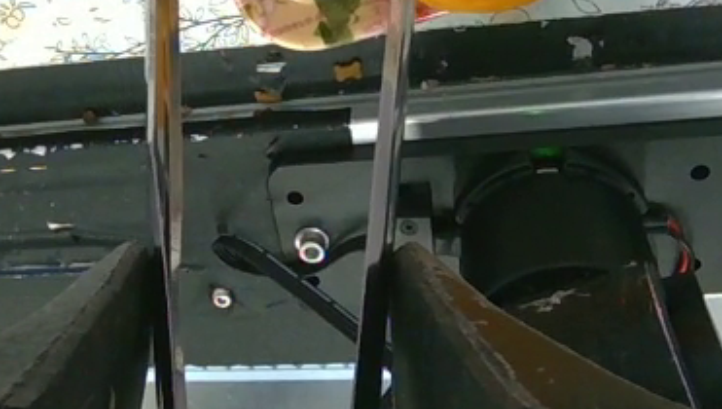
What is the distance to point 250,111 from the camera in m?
0.322

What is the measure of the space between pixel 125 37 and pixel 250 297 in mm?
121

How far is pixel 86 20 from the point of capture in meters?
0.290

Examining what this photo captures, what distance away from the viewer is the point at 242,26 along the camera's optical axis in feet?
0.946

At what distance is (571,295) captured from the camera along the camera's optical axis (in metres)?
0.208

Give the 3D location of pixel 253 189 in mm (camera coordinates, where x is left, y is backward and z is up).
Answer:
(42, -325, 6)

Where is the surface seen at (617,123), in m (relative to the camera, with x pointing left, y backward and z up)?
(-0.087, -0.298, 0.028)

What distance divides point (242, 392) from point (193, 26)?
182mm

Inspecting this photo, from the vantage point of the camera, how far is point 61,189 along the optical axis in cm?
33.3

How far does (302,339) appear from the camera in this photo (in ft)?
1.191

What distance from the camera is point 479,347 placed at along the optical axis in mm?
95

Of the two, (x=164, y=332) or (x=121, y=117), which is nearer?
(x=164, y=332)

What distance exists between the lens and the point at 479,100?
0.302m

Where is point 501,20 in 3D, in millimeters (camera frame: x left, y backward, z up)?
(-45, -280, 61)

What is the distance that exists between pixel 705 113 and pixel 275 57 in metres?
0.150

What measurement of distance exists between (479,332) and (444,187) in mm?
210

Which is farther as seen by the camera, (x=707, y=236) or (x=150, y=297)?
(x=707, y=236)

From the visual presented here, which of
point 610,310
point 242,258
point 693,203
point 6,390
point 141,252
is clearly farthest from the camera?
point 242,258

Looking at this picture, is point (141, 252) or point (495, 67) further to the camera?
point (495, 67)

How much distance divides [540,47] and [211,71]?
4.73 inches

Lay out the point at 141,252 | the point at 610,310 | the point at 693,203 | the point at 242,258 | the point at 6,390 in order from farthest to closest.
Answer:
the point at 242,258 → the point at 693,203 → the point at 610,310 → the point at 141,252 → the point at 6,390

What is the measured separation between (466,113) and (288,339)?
0.129 metres

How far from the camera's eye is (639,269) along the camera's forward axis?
206 millimetres
